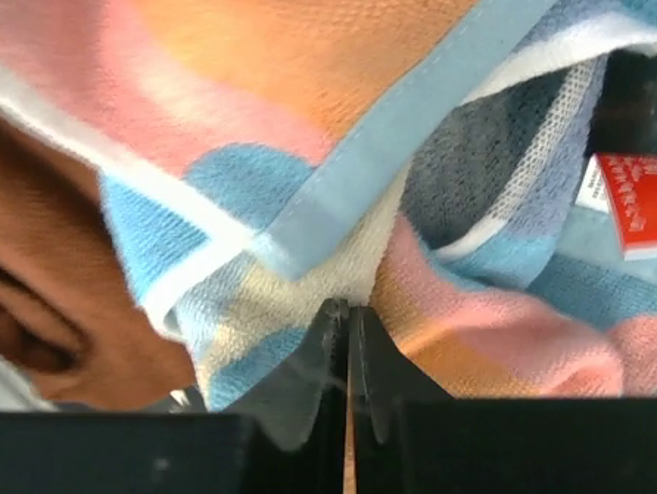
[request] Which one is deeper in the image, point (500, 471) or point (226, 198)?
[reply] point (226, 198)
[request] Need the farther of point (6, 372) and point (34, 89) from the camera.
[reply] point (6, 372)
[request] At what distance from the camera does point (391, 233) appear? Answer in cm. Just the number.
[reply] 13.7
[request] closest to cam between point (388, 400) and point (117, 373)?
[reply] point (388, 400)
